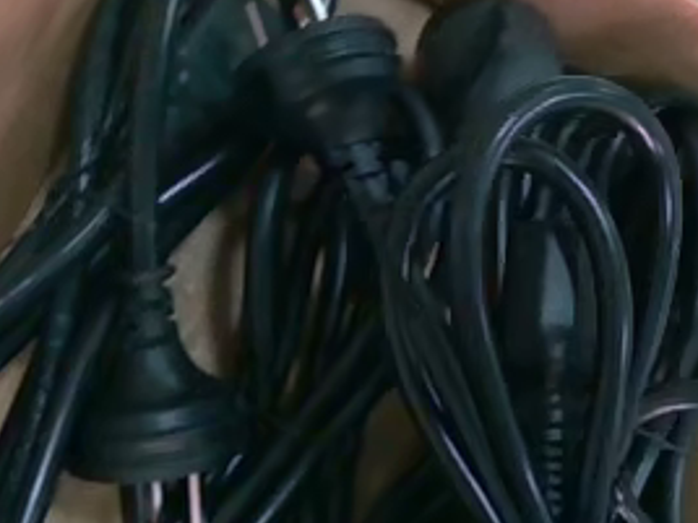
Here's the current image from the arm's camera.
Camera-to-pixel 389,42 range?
Maybe 222 mm.
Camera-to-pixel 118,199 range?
Maybe 213 mm.
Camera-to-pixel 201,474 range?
Maybe 212 mm.
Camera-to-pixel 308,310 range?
Maybe 239 mm.
